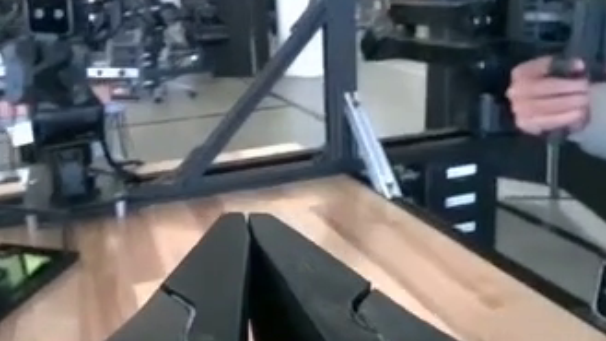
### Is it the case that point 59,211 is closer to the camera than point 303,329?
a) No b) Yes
a) No

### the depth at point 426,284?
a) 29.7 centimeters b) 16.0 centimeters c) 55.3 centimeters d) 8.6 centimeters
c) 55.3 centimeters

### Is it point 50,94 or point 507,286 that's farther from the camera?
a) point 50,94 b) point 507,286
a) point 50,94

